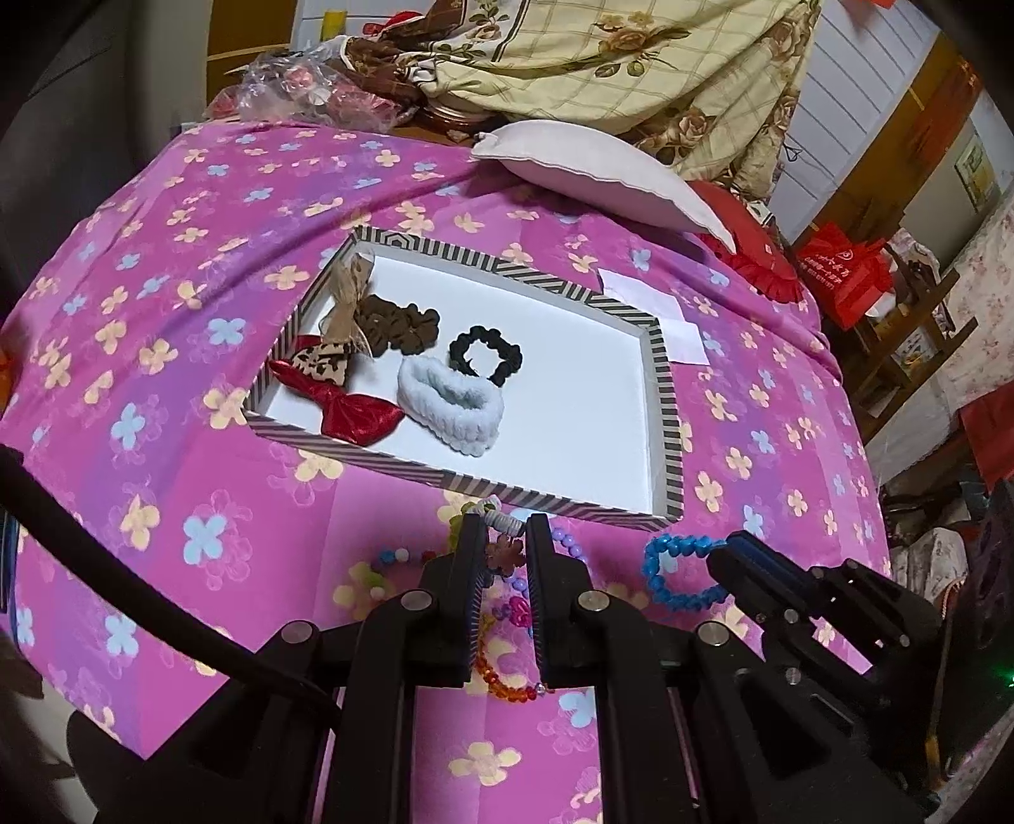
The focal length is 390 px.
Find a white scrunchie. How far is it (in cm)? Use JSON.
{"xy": [459, 407], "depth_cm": 25.2}
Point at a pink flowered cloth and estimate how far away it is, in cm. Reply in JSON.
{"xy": [213, 502], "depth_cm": 21.3}
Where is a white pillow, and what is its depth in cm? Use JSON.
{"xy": [586, 164], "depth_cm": 43.1}
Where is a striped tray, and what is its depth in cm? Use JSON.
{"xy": [428, 253], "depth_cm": 35.9}
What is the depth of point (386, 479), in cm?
26.4
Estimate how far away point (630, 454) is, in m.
0.336
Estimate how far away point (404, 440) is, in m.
0.280
